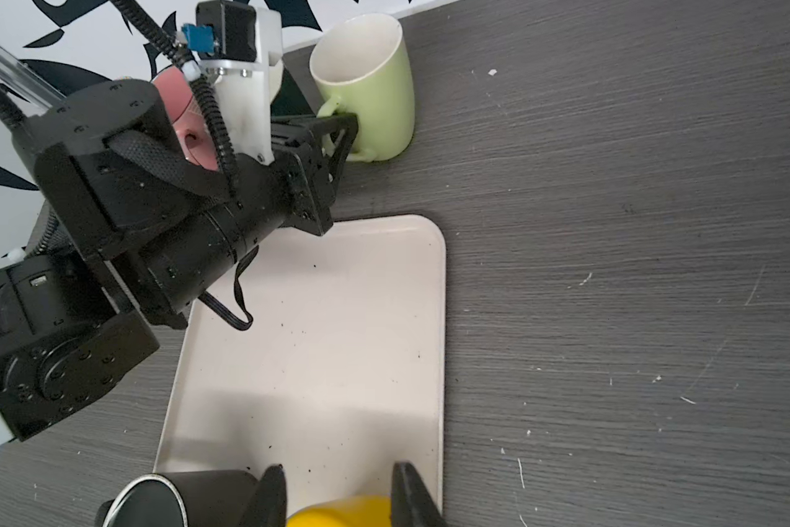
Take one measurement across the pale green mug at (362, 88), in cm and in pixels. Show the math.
Real span ≈ 7.6 cm
Edges: (323, 96), (411, 80)
Apparent span = √((411 - 323)² + (96 - 80)²) = 89 px
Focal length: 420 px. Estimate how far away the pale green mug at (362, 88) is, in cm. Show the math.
Distance from the camera = focal length × real span / apparent span = 420 × 7.6 / 89 = 35.9 cm
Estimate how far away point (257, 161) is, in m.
0.285
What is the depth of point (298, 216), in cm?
30.6
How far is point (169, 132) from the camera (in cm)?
21.2
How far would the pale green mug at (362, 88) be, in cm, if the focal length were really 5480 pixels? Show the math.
Distance from the camera = focal length × real span / apparent span = 5480 × 7.6 / 89 = 468.0 cm
